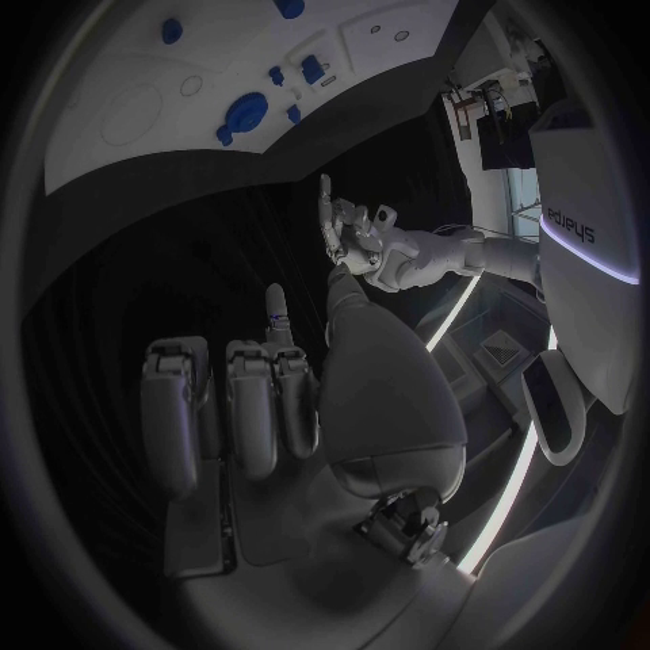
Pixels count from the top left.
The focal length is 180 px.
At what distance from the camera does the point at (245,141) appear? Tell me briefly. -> Roughly 24.2 centimeters.
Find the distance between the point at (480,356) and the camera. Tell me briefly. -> 206.4 centimeters.
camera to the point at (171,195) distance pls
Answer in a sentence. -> I'd say 23.0 centimeters.
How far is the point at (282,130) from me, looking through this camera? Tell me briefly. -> Around 27.6 centimeters.
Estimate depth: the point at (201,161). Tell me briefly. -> Roughly 21.4 centimeters from the viewpoint.
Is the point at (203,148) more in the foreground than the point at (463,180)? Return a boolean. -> True
